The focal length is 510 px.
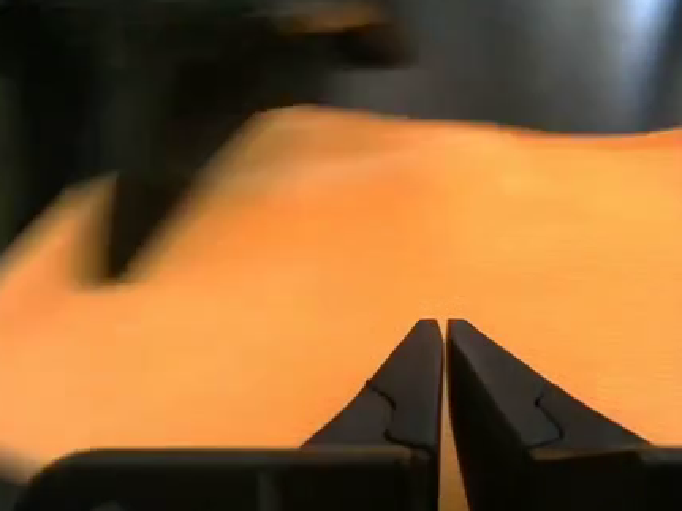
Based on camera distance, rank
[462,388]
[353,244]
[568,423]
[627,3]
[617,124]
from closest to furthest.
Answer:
1. [568,423]
2. [462,388]
3. [353,244]
4. [617,124]
5. [627,3]

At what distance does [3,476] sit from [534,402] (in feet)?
0.412

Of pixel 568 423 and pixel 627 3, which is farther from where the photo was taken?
pixel 627 3

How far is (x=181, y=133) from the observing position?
6.28 inches

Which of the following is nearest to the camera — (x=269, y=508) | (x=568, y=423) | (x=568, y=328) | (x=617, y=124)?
(x=269, y=508)

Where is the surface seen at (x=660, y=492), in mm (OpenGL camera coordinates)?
(23, -17, -34)

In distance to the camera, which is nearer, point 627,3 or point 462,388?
point 462,388

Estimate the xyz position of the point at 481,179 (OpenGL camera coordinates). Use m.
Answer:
(0.050, 0.027, -0.178)

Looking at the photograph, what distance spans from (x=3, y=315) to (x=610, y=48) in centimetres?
27.7

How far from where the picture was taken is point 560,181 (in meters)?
0.176

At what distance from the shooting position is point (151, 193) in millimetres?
159

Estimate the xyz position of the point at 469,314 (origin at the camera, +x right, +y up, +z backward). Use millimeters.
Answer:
(37, -17, -142)

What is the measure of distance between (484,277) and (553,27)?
187 mm

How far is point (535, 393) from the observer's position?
0.226ft

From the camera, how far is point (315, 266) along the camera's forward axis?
0.520 feet

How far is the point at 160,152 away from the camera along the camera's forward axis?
157 mm

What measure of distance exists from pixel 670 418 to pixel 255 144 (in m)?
0.162

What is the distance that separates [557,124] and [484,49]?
70 millimetres

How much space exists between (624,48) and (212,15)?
210mm

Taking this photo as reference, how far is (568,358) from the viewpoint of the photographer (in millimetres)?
131

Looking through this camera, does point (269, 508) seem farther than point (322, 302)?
No

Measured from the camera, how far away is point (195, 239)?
16.9 centimetres

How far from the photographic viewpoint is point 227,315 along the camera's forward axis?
0.150m
